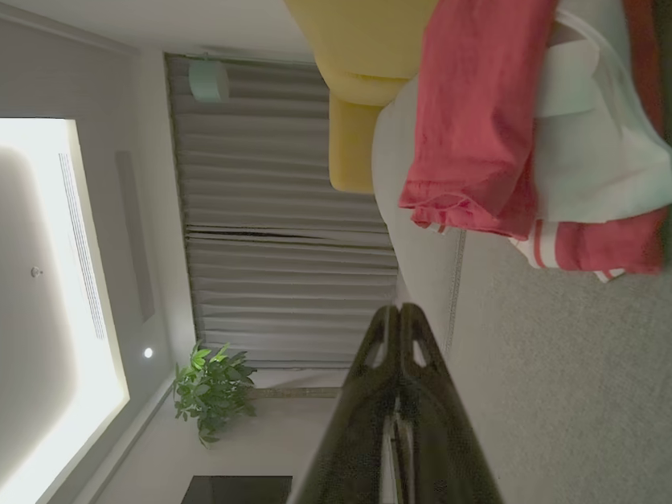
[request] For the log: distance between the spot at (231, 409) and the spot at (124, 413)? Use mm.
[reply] The distance is about 880 mm.
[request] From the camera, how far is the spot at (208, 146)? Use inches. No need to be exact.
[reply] About 148 in.
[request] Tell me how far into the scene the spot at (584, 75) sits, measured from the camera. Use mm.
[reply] It's 137 mm away.
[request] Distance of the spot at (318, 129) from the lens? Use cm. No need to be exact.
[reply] 365 cm or so.
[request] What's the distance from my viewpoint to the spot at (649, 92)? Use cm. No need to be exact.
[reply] Maybe 13 cm.
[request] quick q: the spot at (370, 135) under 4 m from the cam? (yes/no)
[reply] yes
